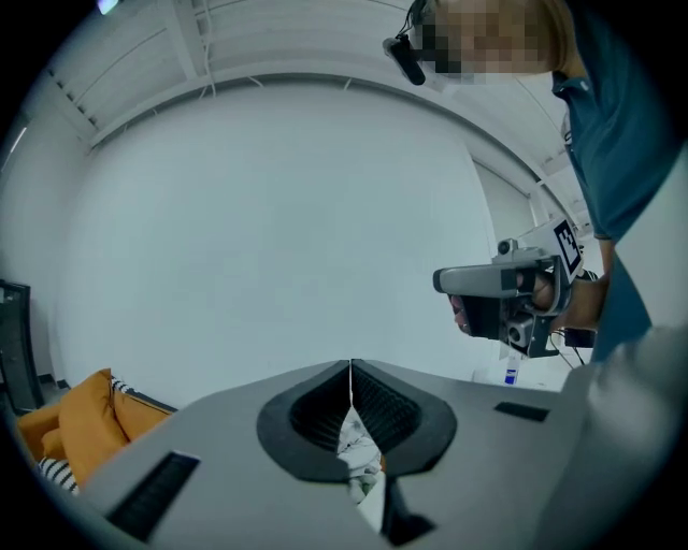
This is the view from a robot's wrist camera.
From the lens, point (429, 337) is about 62.3 cm away.
The distance from the camera to point (259, 326) is 52.0 cm.
Point (205, 362) has a depth from the camera of 45.5 cm.
